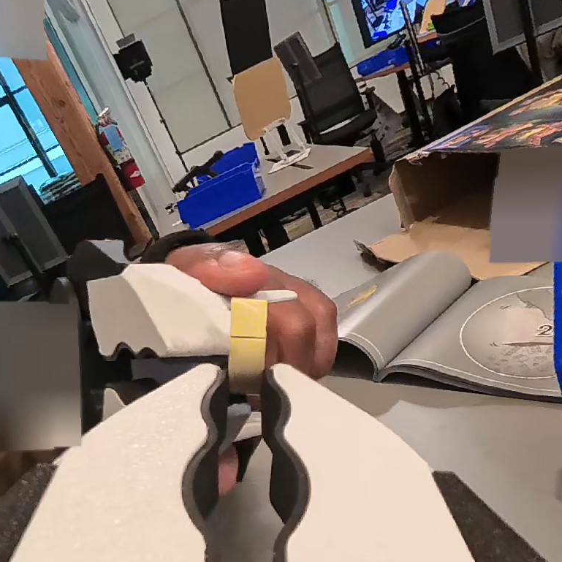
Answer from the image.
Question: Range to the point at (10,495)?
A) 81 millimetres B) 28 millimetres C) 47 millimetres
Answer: A

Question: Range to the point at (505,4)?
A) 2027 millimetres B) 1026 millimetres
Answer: A

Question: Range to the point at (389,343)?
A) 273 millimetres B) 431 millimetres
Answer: B

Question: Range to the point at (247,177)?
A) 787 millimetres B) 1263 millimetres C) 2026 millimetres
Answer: C

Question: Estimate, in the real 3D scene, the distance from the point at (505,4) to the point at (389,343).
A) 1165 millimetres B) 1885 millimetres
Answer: B

